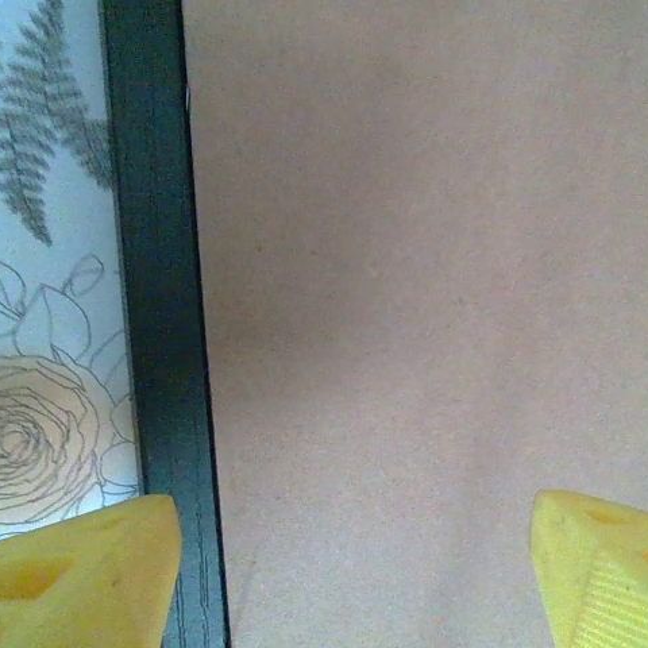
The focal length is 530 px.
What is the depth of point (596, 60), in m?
0.177
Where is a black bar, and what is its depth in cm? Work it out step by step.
Pixel: (146, 68)
Edges: (128, 326), (202, 320)
Span in pixels = sqrt((202 - 128)^2 + (326 - 320)^2) = 74 px
True span: about 1.8 cm
Distance = focal length * true span / span in pixels = 530 * 1.8 / 74 = 12.9 cm
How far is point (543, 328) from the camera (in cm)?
17.3
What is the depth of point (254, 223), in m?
0.131
